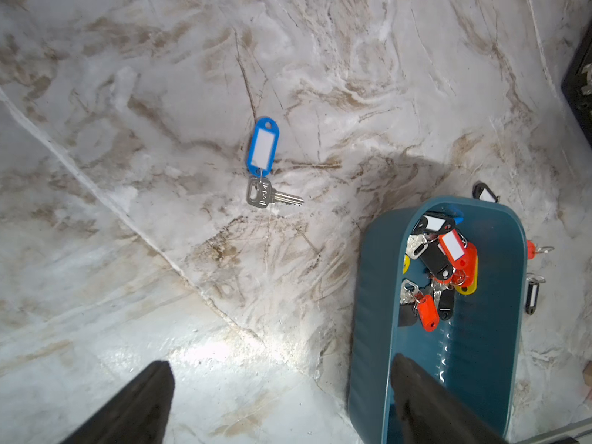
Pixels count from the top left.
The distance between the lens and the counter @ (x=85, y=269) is 16.5 cm.
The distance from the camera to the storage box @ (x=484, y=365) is 27.6 cm.
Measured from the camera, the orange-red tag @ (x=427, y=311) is 28.5 cm away.
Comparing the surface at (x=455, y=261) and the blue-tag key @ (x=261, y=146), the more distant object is the surface at (x=455, y=261).
